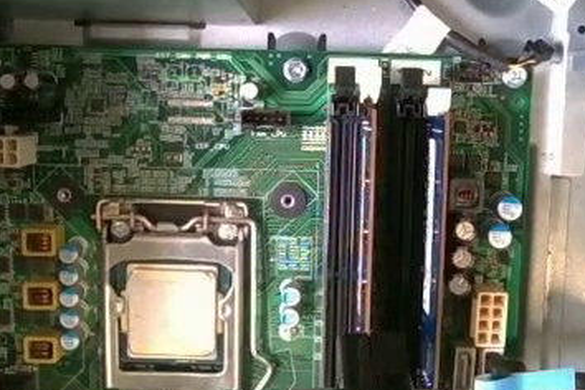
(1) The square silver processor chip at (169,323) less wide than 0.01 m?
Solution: nope
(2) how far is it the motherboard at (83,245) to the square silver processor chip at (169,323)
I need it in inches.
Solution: Roughly 1.5 in.
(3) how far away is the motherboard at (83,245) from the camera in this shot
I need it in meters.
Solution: The camera is 0.219 m from the motherboard at (83,245).
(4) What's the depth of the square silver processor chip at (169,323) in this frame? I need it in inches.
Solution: It's 8.5 in away.
